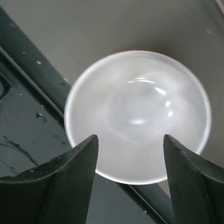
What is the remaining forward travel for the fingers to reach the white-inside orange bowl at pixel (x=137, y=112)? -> That'd be 49 mm.
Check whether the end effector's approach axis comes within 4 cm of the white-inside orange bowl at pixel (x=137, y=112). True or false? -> true
